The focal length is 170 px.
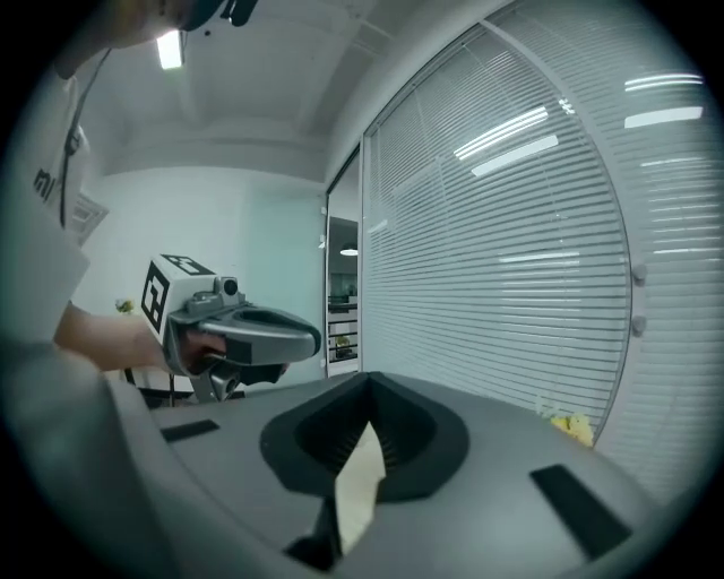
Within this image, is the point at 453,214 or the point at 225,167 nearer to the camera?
the point at 453,214

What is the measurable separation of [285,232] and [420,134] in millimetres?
1528

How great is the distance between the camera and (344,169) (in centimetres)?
148.2

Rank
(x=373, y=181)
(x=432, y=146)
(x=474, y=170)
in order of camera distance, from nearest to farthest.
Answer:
(x=474, y=170), (x=432, y=146), (x=373, y=181)

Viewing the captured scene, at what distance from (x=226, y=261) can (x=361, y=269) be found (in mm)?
1384

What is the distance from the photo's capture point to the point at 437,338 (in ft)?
1.941

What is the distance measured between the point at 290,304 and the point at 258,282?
39.3cm

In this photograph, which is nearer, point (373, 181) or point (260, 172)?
point (373, 181)

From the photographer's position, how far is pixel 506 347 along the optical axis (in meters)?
0.379

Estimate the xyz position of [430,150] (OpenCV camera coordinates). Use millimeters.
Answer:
(291, -597, 605)

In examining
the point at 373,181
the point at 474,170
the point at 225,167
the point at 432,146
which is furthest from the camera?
the point at 225,167

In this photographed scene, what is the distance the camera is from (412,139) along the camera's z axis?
0.689m

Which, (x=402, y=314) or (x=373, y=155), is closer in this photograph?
(x=402, y=314)

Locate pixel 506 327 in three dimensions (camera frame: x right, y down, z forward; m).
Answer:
(0.392, 0.112, 0.385)

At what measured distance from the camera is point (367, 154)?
106.3cm

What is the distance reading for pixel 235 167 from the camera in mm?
1416

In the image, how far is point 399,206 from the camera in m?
0.783

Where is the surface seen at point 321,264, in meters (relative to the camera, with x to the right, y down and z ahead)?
(-0.469, -0.254, 1.859)

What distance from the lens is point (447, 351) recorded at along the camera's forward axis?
549 millimetres

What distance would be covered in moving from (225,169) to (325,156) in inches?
48.69

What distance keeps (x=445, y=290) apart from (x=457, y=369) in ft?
0.918

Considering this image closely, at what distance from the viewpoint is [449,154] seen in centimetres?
52.7

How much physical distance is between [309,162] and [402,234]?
74.73 inches
